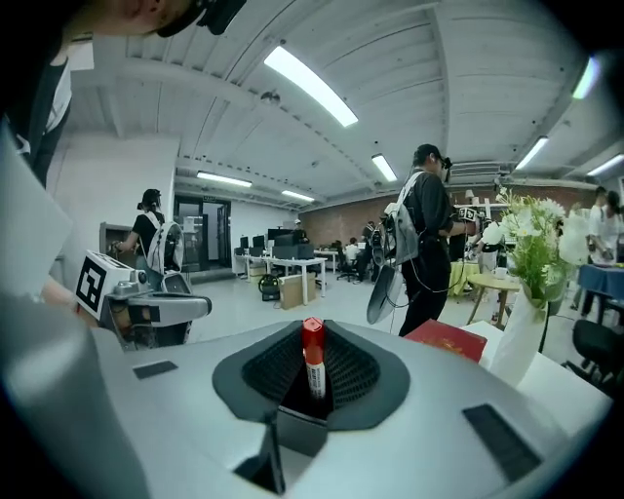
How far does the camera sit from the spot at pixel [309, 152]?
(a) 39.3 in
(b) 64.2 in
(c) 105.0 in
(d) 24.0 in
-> (c) 105.0 in
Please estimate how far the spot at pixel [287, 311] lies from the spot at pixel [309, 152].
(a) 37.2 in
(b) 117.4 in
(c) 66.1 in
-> (b) 117.4 in
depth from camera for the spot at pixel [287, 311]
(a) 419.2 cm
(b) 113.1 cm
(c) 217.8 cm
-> (c) 217.8 cm
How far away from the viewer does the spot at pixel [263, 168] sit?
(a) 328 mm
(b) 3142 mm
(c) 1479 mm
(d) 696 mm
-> (b) 3142 mm
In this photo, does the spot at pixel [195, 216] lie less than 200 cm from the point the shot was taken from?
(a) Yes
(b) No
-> (b) No
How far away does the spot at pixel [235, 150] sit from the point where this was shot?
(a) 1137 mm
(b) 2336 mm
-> (b) 2336 mm
